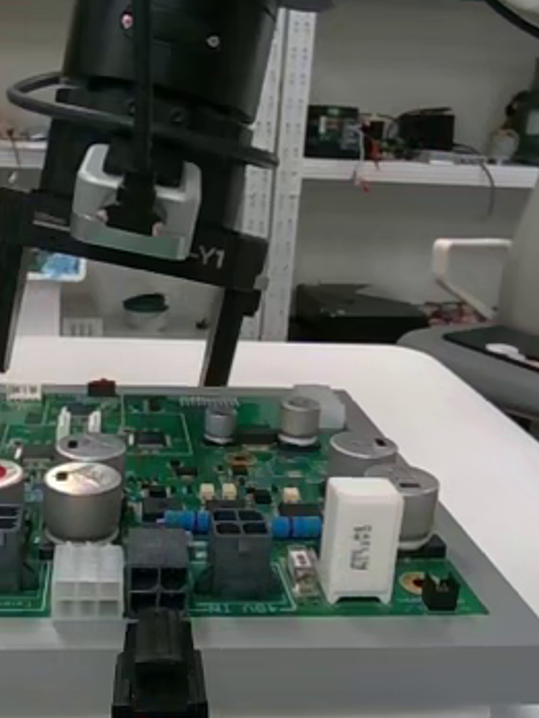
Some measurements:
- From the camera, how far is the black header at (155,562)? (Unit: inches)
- 6.3 in from the camera.
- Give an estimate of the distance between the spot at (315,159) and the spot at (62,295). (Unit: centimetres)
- That's roughly 94.1 cm.
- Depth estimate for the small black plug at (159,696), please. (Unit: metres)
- It's roughly 0.114 m from the lens.
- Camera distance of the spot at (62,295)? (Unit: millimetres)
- Around 2700 mm.
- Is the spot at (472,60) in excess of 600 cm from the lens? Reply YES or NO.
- NO
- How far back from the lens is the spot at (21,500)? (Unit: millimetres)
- Around 186 mm.
